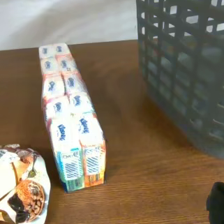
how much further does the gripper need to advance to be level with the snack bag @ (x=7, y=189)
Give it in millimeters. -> 109
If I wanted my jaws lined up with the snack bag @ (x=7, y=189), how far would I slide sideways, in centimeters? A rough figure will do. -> left by 9
